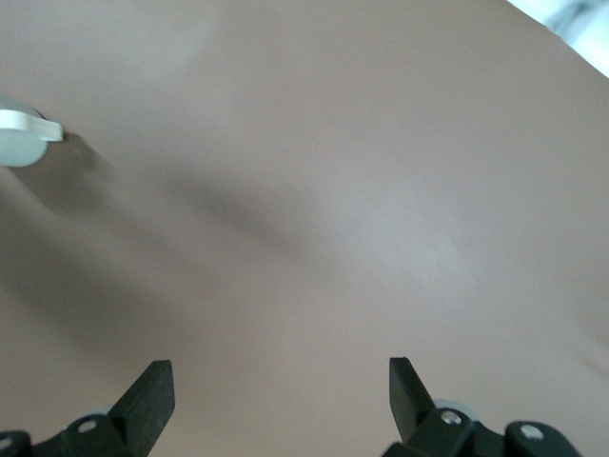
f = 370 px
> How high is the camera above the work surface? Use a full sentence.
The camera is 17.2 inches above the work surface.
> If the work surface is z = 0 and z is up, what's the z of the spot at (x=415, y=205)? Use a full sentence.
Relative to the work surface, the height of the spot at (x=415, y=205) is 0.0 inches.
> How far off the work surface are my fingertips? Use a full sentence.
The tool tip's height over the work surface is 11.0 inches.
